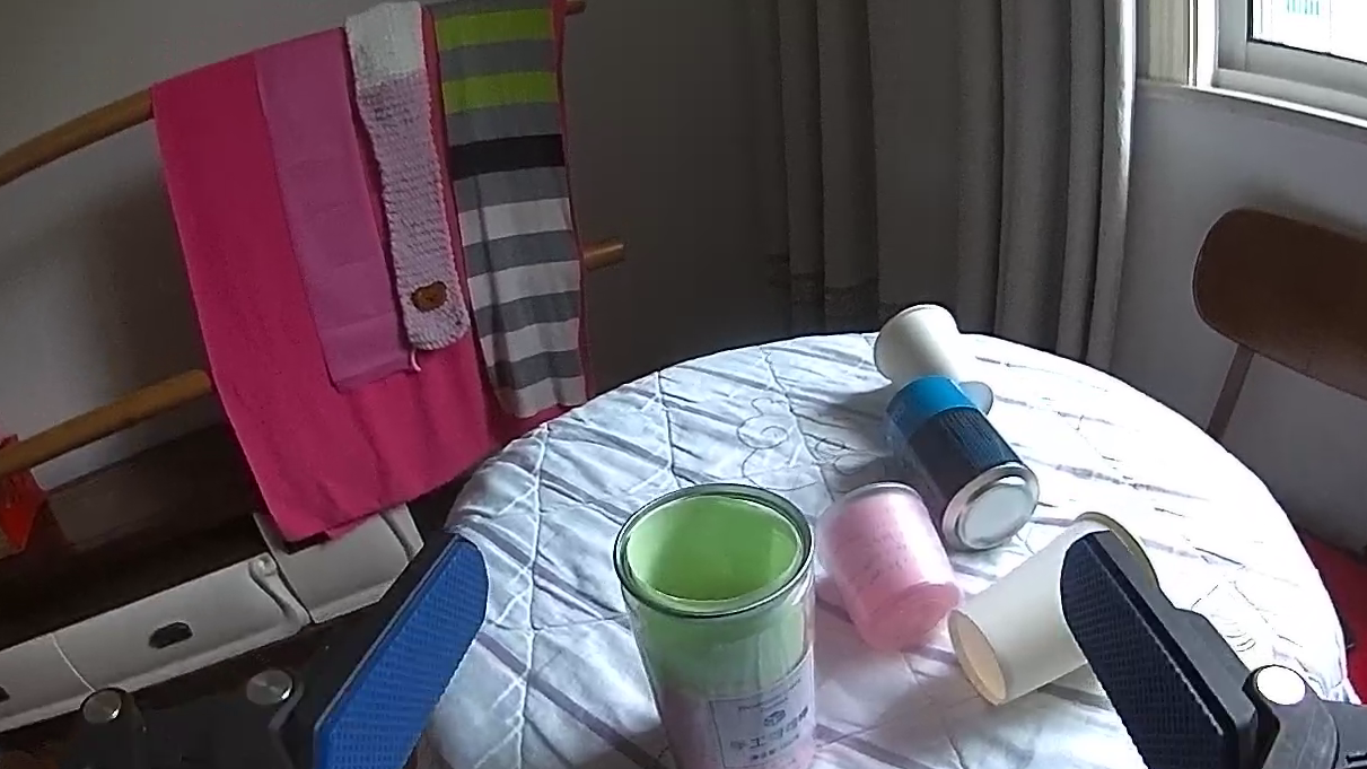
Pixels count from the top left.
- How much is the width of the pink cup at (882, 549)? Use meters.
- 0.056 m
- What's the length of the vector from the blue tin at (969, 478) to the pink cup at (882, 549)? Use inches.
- About 2.9 in, straight-line.
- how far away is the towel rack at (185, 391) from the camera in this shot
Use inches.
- Looks like 31.7 in.
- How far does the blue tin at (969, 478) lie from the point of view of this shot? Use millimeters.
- The camera is 367 mm from the blue tin at (969, 478).
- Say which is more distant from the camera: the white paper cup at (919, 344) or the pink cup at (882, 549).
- The white paper cup, I'd say.
